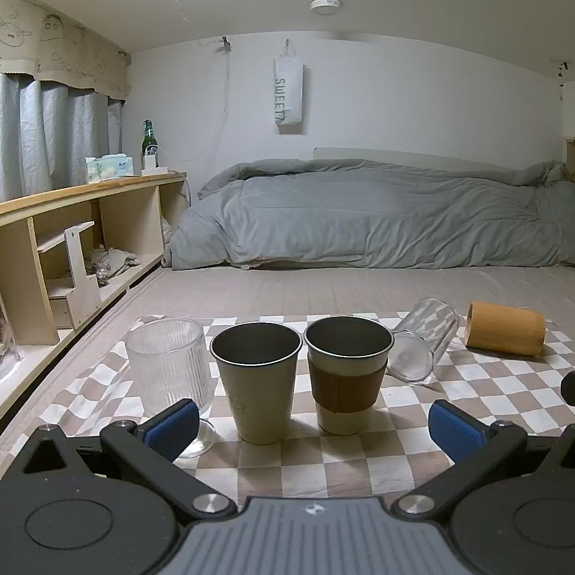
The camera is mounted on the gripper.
> If the gripper always grabs whichever remaining object is closest to the camera, would it grab the bottle at (150, 147) later than the plain steel cup at (256, 354)?
Options: yes | no
yes
> A list of the two items meant to run from right to left was accidentally written left to right. Which item heads that mistaken list, the bottle at (150, 147) or the plain steel cup at (256, 354)?
Options: the plain steel cup | the bottle
the bottle
> Were the two exactly the same model, which would appear bigger in this gripper's view, the bottle at (150, 147) or the plain steel cup at (256, 354)?
Options: the plain steel cup | the bottle
the plain steel cup
> From the camera's view, the space between the plain steel cup at (256, 354) and the bottle at (150, 147) lies on which side of the plain steel cup at (256, 354), right or left?
Options: right | left
left
